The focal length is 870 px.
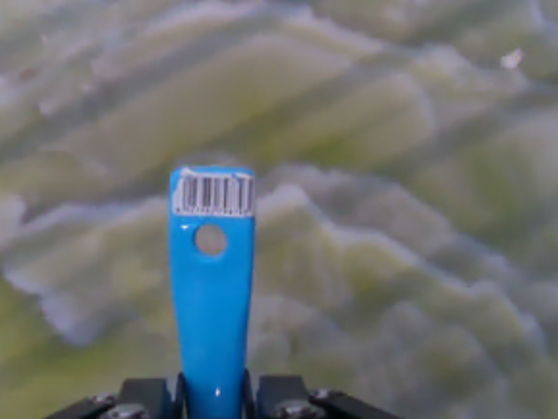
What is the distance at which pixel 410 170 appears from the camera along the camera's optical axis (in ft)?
1.14

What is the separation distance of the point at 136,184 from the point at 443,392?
0.468 ft

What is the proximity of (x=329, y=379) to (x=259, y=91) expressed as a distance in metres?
0.12

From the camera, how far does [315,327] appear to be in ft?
1.12

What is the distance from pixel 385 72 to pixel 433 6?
3.3 centimetres

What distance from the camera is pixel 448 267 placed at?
1.128 ft

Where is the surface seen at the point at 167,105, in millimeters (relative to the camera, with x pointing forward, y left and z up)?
(349, 45, 42)

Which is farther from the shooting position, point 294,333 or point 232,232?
point 294,333

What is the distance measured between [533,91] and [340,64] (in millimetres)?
76

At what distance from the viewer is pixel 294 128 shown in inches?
13.73

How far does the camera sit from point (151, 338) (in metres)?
0.34

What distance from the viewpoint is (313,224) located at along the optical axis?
34.5cm

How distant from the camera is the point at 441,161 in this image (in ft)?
1.14

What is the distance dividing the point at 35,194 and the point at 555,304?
8.14 inches

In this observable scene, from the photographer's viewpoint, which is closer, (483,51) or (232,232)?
(232,232)

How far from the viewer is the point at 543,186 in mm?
346

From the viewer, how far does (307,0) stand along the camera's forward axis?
35.2 centimetres

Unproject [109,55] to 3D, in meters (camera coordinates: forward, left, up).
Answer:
(0.351, 0.070, 0.063)

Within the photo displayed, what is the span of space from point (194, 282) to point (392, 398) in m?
0.20

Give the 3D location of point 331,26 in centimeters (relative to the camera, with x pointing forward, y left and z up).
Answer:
(35.2, -2.1, 7.4)
